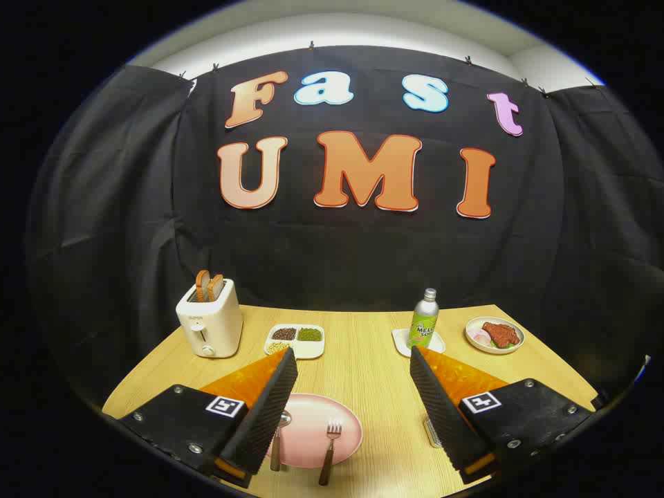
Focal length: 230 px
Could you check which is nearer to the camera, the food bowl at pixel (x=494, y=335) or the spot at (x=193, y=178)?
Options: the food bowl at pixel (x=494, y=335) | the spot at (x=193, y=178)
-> the food bowl at pixel (x=494, y=335)
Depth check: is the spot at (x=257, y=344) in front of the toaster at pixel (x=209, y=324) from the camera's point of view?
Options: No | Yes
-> No
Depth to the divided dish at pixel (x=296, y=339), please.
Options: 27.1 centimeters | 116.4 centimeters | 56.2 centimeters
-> 56.2 centimeters
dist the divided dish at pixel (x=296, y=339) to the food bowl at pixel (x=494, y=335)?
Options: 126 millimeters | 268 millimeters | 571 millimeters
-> 571 millimeters
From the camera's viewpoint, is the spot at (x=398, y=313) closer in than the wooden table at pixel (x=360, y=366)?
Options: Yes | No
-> No
